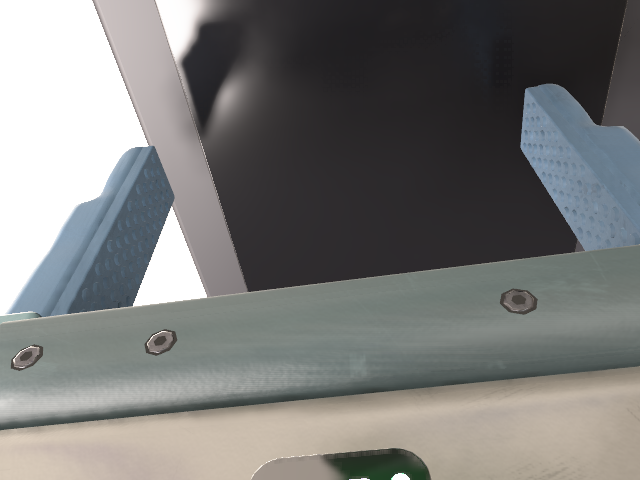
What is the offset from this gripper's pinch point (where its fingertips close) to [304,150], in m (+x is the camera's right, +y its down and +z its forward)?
(-0.011, -0.003, 0.026)

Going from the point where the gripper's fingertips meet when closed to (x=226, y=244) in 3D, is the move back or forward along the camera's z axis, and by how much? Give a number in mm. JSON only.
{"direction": "forward", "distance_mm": 55}

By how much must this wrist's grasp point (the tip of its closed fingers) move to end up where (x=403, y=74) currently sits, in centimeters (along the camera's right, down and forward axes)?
(2.2, -2.5, 0.8)

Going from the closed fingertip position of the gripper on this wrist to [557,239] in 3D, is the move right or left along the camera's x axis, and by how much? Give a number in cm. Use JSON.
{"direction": "right", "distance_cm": 9.1}

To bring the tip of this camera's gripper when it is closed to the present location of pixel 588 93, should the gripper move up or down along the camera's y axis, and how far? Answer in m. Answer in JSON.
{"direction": "up", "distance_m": 0.019}

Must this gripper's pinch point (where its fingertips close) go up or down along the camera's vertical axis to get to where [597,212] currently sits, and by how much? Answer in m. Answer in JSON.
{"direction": "down", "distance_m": 0.023}

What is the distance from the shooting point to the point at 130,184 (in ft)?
0.467

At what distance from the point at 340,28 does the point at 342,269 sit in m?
0.099

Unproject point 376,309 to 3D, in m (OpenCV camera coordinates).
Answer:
(0.008, 0.010, 0.073)

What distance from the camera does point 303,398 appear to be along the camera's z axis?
0.066 m

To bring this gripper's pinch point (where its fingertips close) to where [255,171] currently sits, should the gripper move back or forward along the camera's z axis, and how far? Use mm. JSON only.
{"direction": "forward", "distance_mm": 32}

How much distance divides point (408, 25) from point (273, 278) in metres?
0.116

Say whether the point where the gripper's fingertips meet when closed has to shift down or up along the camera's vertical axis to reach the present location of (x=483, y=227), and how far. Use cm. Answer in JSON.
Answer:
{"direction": "down", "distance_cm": 2.4}

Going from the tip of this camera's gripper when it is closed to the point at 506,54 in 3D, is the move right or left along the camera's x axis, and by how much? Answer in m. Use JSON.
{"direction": "right", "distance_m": 0.053}

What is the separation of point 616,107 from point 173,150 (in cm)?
15.5

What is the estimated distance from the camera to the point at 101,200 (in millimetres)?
136

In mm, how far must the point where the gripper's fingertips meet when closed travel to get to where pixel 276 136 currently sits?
32

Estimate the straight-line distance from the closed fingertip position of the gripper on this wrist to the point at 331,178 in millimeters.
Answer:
34

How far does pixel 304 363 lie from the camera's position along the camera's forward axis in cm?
6.8

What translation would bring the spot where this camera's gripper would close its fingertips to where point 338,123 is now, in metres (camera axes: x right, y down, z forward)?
(0.001, -0.011, 0.019)
